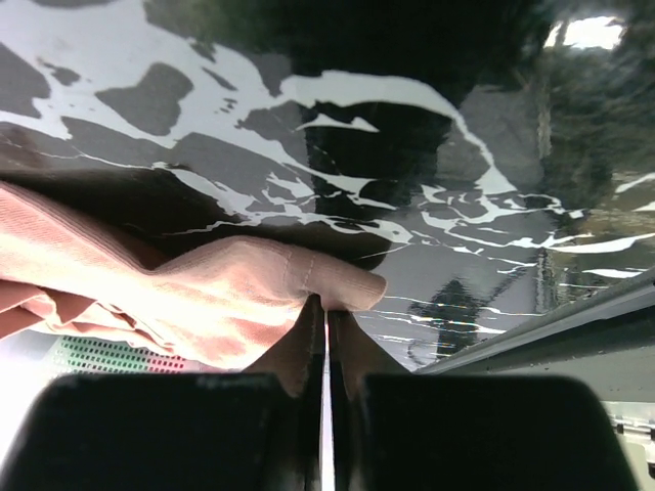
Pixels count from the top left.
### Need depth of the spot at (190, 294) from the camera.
0.144 m

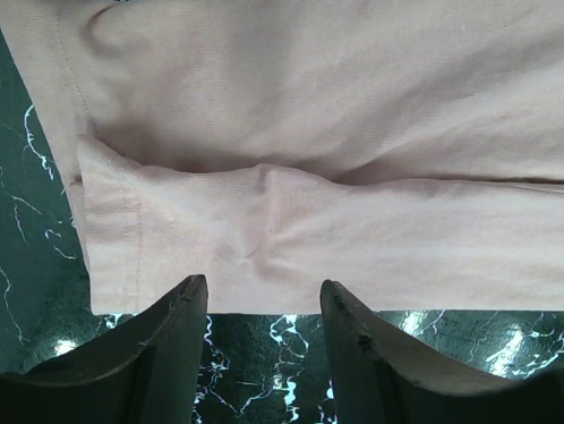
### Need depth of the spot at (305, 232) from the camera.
0.228 m

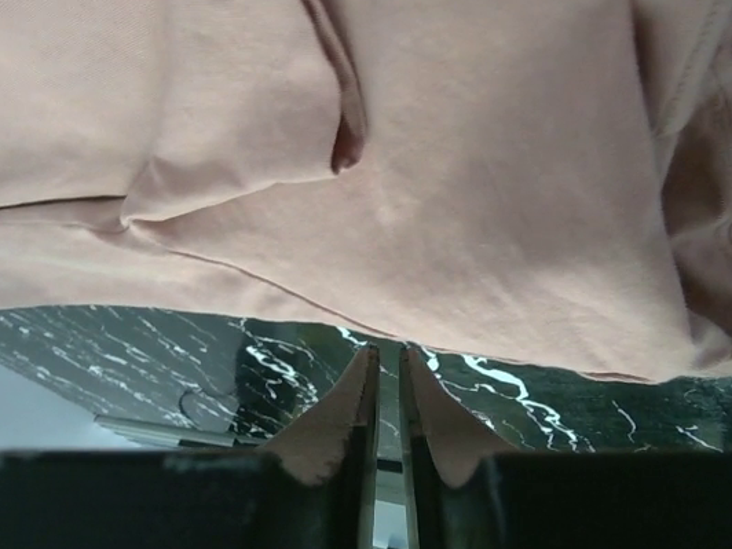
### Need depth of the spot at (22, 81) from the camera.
0.207 m

